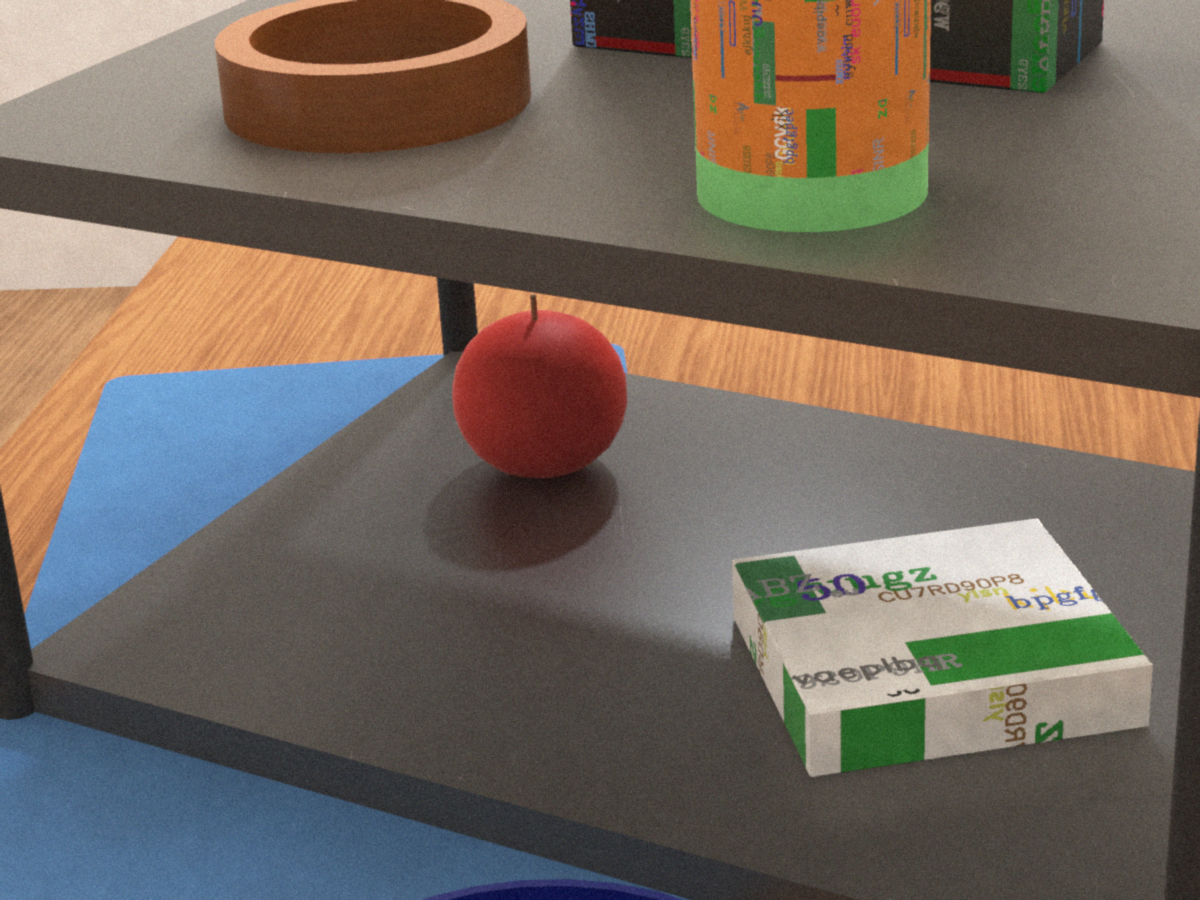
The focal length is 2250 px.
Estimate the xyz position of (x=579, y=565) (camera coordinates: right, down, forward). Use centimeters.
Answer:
(-0.8, 4.2, 82.9)

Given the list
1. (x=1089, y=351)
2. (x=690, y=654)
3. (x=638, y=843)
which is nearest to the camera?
(x=1089, y=351)

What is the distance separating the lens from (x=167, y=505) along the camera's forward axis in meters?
0.928

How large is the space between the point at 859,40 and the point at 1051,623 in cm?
23.8

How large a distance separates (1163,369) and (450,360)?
0.514 meters

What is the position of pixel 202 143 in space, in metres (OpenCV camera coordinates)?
(-0.121, -0.093, 0.687)

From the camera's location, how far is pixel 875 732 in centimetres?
69.5

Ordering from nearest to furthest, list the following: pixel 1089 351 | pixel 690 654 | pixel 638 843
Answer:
pixel 1089 351 < pixel 638 843 < pixel 690 654

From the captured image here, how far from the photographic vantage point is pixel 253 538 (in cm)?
86.1

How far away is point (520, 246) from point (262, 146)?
4.58 inches

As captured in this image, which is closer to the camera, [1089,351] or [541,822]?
[1089,351]

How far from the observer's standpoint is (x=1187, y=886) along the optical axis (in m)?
0.578

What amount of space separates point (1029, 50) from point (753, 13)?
0.480ft

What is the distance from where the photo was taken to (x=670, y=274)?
0.586 metres

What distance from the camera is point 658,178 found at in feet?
2.089

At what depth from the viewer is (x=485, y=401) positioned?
862 mm

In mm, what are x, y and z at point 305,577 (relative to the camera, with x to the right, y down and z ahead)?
(-109, 47, 831)

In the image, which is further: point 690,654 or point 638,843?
point 690,654

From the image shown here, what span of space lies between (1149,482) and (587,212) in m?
0.339

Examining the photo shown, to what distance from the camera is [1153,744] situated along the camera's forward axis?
706mm

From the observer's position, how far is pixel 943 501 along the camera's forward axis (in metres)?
0.860

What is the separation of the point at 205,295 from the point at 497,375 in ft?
1.086
